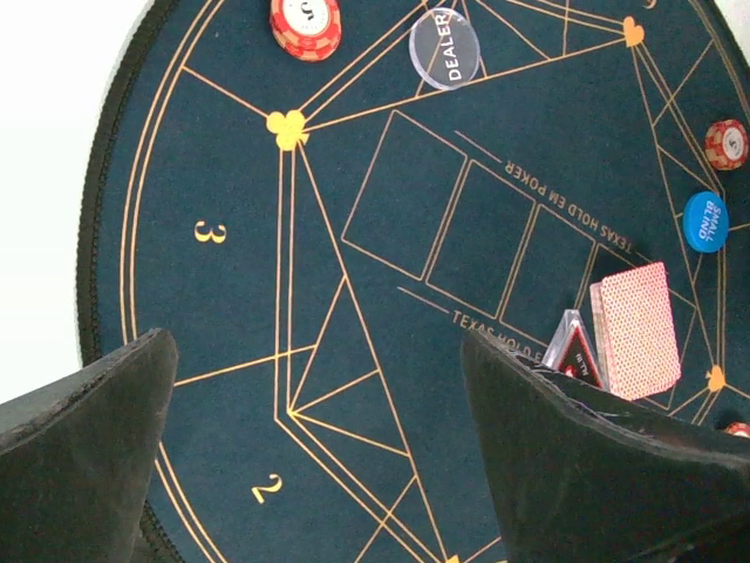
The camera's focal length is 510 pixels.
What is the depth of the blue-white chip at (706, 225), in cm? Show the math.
Physical span ≈ 5.0 cm
Edge pixels: (706, 191), (706, 252)
Span in the image = 252 - 191 = 61 px
Depth = focal length * physical span / span in the image = 510 * 5.0 / 61 = 41.8 cm
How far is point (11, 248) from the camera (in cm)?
23.4
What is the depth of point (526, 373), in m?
0.107
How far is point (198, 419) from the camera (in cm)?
26.4
